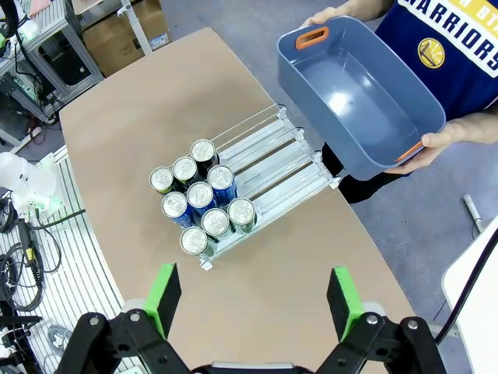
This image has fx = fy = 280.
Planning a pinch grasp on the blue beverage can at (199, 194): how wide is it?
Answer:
The blue beverage can at (199, 194) is roughly 5.1 centimeters across.
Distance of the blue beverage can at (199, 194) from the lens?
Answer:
The blue beverage can at (199, 194) has a depth from the camera of 53.1 centimeters.
